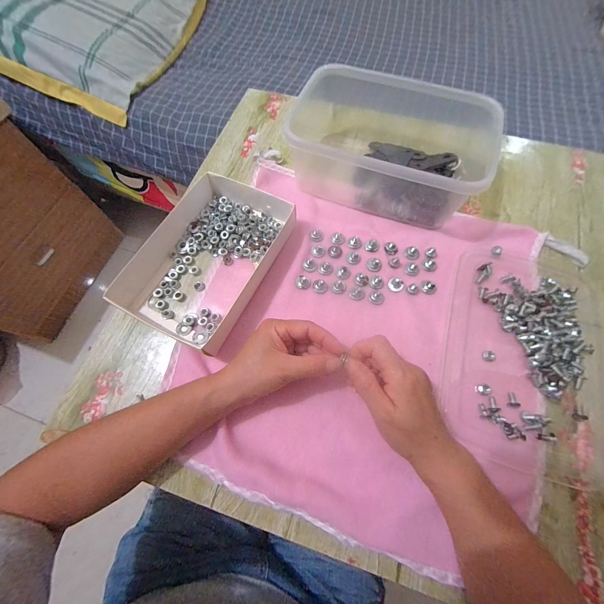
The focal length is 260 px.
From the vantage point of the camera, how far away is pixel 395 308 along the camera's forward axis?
1.032 ft

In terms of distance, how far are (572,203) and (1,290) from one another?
3.759 feet

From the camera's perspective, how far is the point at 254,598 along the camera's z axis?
282 millimetres

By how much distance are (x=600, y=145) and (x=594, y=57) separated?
1.218 ft

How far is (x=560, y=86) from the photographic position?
25.57 inches

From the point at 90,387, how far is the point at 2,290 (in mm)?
601

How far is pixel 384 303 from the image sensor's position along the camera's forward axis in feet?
1.043

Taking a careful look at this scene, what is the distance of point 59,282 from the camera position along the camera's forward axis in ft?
2.360

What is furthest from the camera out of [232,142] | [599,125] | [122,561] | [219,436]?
[599,125]

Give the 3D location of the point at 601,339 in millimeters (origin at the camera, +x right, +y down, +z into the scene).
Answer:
(338, 42, 297)

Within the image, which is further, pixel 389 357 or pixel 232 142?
pixel 232 142

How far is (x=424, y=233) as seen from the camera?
35.1cm

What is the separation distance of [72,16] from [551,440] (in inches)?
46.95

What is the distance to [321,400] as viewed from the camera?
281 millimetres

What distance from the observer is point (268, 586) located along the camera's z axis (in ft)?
0.969

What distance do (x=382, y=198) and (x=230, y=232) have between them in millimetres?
217

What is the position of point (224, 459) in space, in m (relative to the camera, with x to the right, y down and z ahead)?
(-0.075, 0.153, 0.255)

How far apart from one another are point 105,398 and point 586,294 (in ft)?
1.897

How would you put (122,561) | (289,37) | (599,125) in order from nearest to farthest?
(122,561) → (599,125) → (289,37)

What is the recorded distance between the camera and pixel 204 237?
0.358m

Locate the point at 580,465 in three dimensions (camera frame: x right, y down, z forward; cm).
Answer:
(27.5, 16.2, 26.0)

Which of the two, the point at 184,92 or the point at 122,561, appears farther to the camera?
the point at 184,92

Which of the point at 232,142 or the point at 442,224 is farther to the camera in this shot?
the point at 232,142
